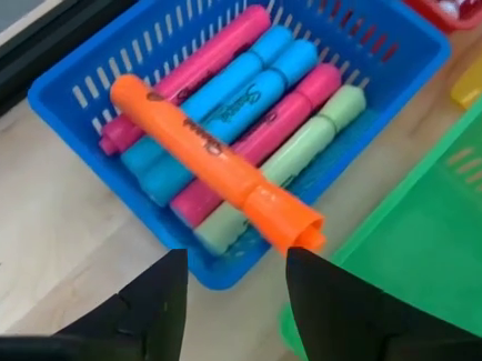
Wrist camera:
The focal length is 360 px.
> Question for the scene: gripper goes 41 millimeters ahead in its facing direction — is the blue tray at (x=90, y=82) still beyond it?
Yes
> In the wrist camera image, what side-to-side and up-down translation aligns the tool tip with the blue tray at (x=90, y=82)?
65 millimeters to the left; 51 millimeters up
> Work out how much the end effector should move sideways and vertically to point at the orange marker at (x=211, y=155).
9 millimeters to the left; 25 millimeters up
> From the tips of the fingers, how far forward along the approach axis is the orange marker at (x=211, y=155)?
Approximately 38 millimeters
